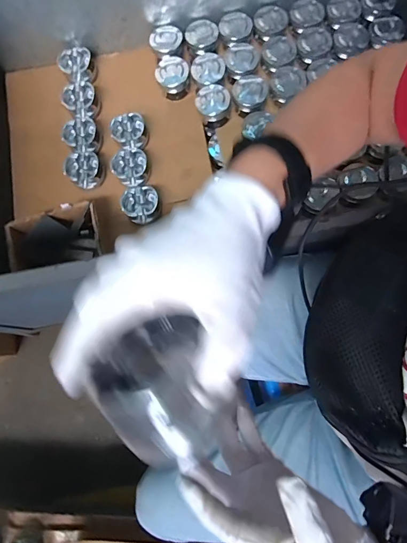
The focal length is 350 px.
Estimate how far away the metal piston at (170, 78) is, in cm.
86.0
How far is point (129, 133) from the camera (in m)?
0.832
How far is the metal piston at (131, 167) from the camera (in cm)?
83.7
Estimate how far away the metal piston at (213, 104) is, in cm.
84.0
